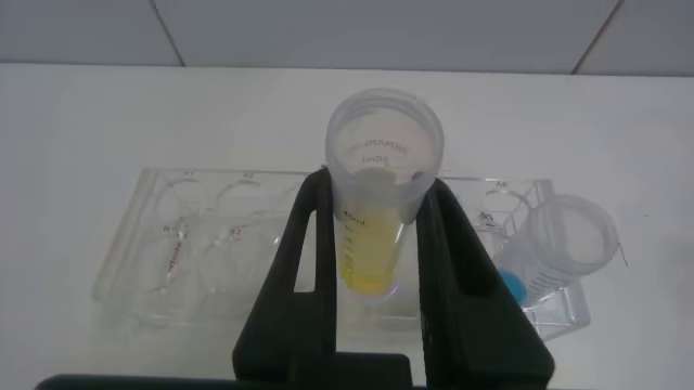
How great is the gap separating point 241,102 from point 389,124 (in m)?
0.259

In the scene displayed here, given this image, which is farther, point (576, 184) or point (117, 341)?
point (576, 184)

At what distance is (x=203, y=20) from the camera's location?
1.062 feet

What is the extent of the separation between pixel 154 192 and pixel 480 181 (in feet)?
0.871

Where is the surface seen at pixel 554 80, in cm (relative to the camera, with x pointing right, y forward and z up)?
(20.8, 34.5, 11.7)

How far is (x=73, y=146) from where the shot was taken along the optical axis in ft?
1.025

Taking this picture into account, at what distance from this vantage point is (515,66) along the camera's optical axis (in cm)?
34.8

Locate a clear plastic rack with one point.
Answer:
[195, 255]

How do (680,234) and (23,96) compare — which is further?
(23,96)

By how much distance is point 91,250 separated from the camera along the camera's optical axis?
10.25 inches

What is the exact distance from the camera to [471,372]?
0.211 feet

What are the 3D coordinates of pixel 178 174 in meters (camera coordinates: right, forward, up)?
(-0.139, 0.294, 0.020)

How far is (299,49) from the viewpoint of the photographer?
343 millimetres

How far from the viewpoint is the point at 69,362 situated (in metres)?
0.221

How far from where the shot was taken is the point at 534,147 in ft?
0.990

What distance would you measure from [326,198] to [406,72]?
0.282 meters

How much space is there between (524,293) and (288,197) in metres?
0.175

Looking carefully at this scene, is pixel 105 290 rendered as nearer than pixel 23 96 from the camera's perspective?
Yes
